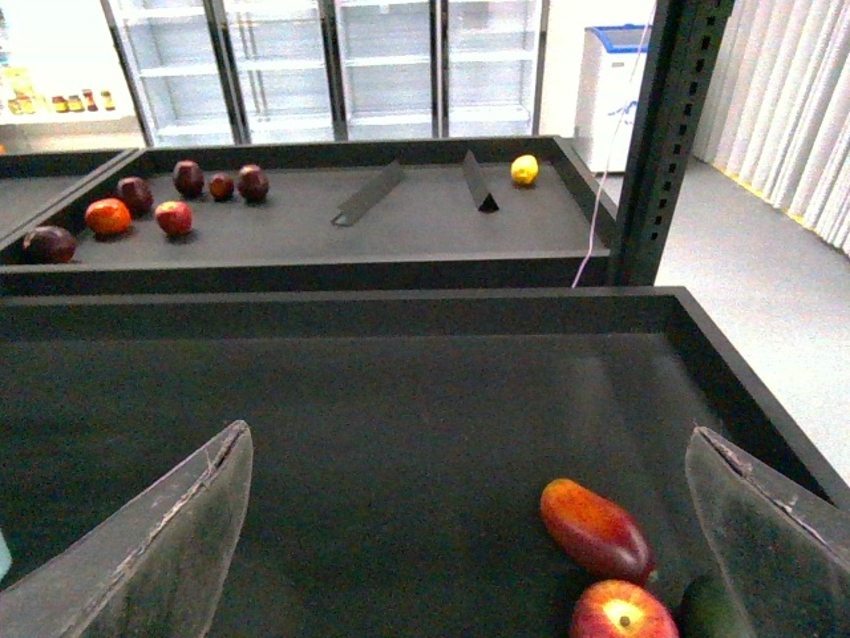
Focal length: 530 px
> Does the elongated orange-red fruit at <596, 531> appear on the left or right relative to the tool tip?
right
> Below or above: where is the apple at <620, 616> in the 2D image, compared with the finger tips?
below
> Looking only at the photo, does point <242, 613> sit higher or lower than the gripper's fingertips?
lower
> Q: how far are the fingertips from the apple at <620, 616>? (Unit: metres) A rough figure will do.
0.38 metres
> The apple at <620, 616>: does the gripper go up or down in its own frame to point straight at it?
down
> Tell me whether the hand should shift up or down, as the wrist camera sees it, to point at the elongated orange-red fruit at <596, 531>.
down
